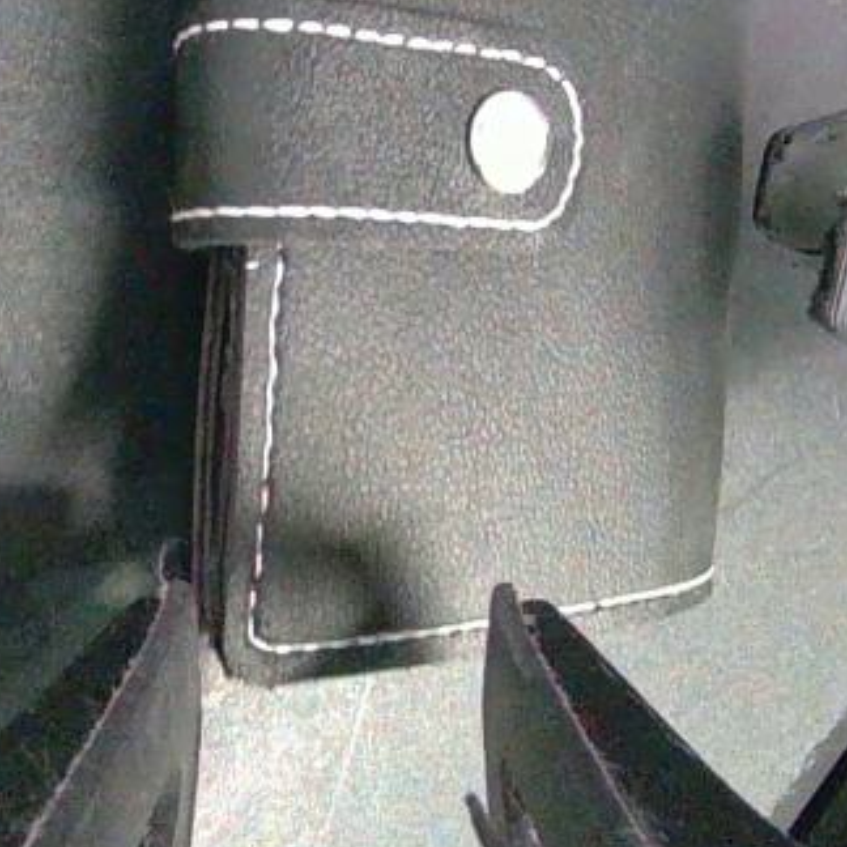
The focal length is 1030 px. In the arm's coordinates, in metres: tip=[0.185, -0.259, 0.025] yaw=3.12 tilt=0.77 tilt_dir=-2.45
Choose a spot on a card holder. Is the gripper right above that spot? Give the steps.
Card holder: pixel (458, 69)
Where the gripper would land: (338, 649)
Gap right in the image ~ 0.009 m
Gap up in the image ~ 0.055 m
Image right, in the arm's axes = (cos(yaw), sin(yaw)) = (cos(3.12), sin(3.12)) = (-1.000, 0.022)
Image up, in the arm's axes = (-sin(yaw), cos(yaw)) = (-0.022, -1.000)
Move = gap right * image right + gap up * image up = 0.009 * (-1.000, 0.022) + 0.055 * (-0.022, -1.000) = (-0.010, -0.055) m
New position = tip + move = (0.185, -0.259) + (-0.010, -0.055) = (0.175, -0.314) m
Length of the move = sqrt((-0.010)**2 + (-0.055)**2) = 0.056 m
Lined up (within 0.02 m)? 0.056 >= 0.02, so no
